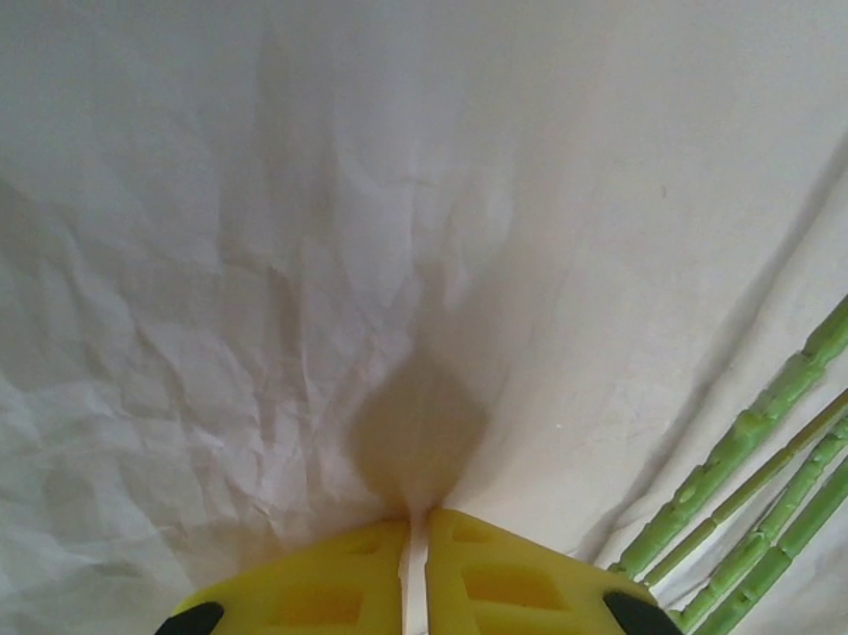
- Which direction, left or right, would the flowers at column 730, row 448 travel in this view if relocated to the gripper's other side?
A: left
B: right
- A
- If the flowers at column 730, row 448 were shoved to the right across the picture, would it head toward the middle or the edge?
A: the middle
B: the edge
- B
